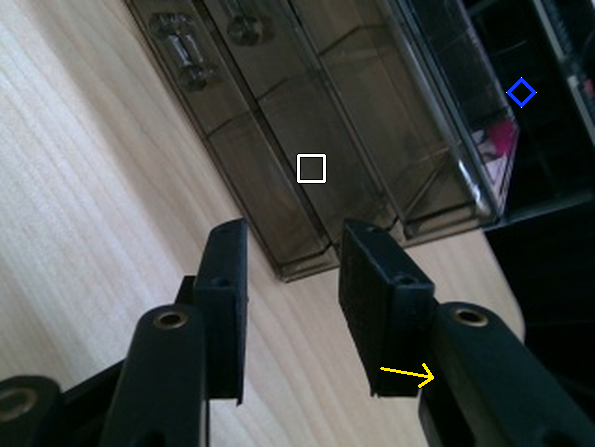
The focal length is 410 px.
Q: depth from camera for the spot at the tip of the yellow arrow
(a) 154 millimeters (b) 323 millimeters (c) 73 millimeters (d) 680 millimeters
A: c
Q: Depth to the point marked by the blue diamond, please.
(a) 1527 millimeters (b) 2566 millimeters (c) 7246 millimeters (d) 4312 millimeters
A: a
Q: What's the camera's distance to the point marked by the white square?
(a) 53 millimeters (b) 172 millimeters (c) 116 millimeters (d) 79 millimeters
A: b
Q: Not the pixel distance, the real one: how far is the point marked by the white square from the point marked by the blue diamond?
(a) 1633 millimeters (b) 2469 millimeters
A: a
